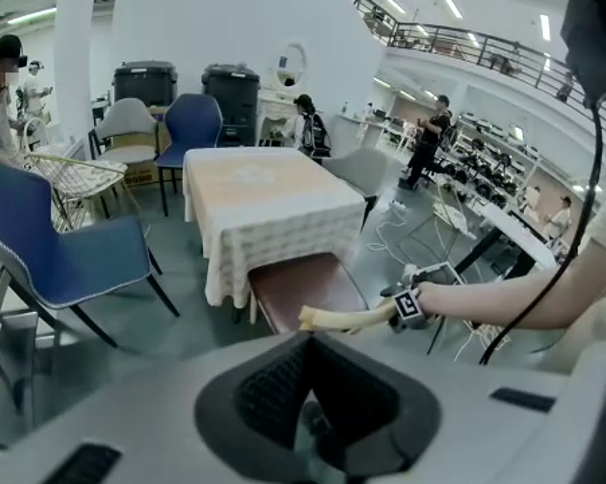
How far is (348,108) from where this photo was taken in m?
2.985

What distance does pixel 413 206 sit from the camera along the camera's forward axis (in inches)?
105.64

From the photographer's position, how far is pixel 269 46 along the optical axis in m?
1.921

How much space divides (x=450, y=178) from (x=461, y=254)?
2846mm

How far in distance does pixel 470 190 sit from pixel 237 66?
473.4 centimetres

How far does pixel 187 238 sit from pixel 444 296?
142.2 centimetres

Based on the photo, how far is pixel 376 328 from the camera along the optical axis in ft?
3.748

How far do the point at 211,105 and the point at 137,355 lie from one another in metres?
1.637

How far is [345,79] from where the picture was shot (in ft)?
8.864

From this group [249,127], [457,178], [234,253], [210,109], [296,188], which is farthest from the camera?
[457,178]

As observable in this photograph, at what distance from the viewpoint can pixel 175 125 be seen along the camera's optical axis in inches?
49.01

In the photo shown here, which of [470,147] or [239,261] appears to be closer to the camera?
[239,261]

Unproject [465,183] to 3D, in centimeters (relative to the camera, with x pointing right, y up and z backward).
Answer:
(355.1, 126.0, -359.3)

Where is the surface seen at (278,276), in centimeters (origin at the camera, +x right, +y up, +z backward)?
(-8.7, -12.3, -71.9)

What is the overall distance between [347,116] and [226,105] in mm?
1939

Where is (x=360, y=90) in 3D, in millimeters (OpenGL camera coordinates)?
(997, 2650, -2953)

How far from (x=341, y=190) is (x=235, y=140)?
1.692 m

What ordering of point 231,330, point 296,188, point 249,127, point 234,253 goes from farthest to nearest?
point 249,127, point 231,330, point 296,188, point 234,253

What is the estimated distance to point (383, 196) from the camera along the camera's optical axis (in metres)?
2.622

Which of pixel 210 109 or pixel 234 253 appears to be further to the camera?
pixel 210 109

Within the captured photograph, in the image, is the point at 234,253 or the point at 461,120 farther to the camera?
the point at 461,120

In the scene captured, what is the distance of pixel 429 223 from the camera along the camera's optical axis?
2384mm

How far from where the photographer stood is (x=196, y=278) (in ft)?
3.578
